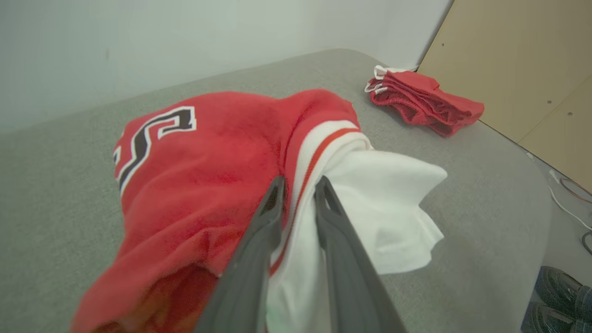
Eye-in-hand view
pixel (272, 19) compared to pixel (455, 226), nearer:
pixel (455, 226)
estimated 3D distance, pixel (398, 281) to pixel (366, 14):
77.3 centimetres
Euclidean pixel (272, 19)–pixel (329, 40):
21.5 centimetres
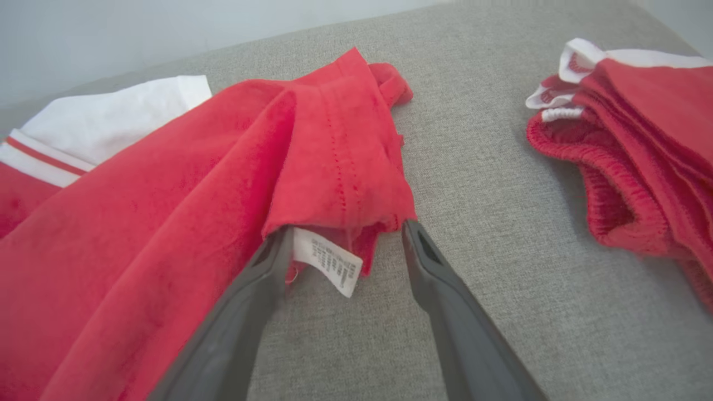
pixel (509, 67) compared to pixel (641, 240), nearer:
pixel (641, 240)
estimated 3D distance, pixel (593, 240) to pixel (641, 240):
2.4 centimetres
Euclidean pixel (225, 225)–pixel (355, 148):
6.3 centimetres
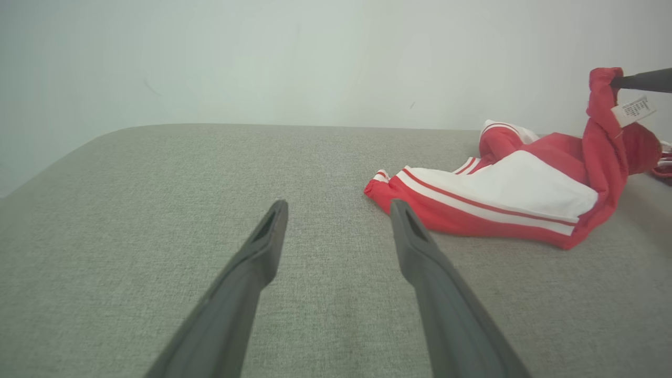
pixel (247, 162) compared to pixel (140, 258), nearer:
pixel (140, 258)
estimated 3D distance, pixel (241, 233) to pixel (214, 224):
2.9 centimetres
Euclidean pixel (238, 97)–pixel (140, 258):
46.0 centimetres
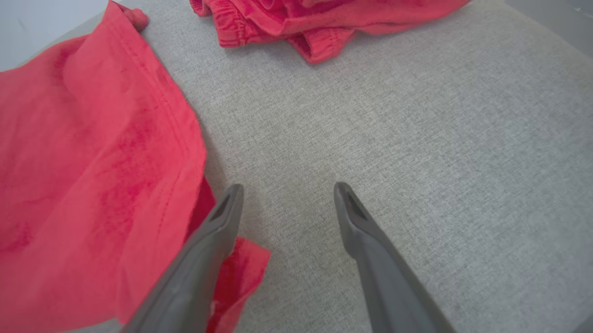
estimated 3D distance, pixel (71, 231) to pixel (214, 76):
12.6 centimetres
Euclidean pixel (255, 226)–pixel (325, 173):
4.8 centimetres
